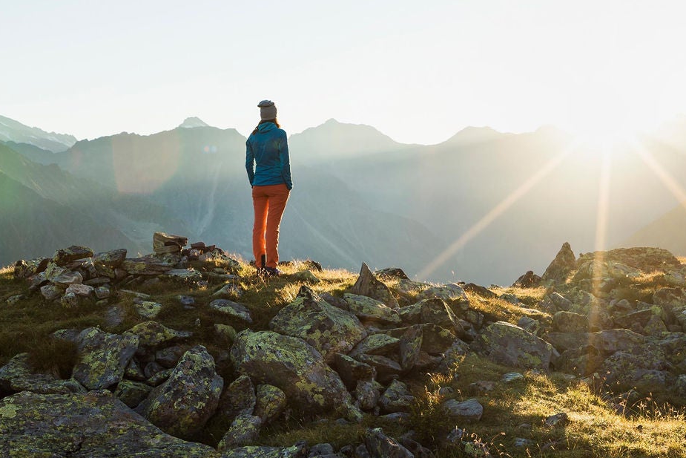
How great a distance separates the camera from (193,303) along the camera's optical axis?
18.8 m

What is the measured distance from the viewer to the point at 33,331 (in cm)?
1691

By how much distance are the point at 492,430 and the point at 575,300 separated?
508 inches

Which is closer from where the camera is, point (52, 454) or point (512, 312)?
point (52, 454)

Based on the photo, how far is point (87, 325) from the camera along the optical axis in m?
17.5

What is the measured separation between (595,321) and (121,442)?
15.6 meters

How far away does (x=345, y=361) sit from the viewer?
54.2ft

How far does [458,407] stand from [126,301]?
9.37 m

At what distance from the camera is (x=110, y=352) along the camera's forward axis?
1584 cm

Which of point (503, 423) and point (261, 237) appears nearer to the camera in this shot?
point (503, 423)

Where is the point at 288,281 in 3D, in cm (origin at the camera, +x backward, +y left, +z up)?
(-2192, 193, -173)

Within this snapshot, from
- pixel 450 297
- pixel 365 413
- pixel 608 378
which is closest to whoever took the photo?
pixel 365 413

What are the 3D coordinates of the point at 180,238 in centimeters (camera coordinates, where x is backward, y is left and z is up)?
(-2477, 626, -40)

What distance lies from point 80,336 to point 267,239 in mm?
7648

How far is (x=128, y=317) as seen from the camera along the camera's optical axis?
695 inches

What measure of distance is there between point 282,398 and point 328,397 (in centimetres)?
104

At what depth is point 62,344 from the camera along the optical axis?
1641 cm

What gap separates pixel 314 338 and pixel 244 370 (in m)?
2.21

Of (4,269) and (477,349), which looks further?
(4,269)

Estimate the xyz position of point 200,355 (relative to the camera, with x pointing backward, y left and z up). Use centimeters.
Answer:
(-1565, 344, -298)

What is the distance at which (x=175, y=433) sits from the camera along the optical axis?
14.2 metres

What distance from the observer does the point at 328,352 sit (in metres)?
16.9

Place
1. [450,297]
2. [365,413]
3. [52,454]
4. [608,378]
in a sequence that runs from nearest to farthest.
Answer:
[52,454], [365,413], [608,378], [450,297]
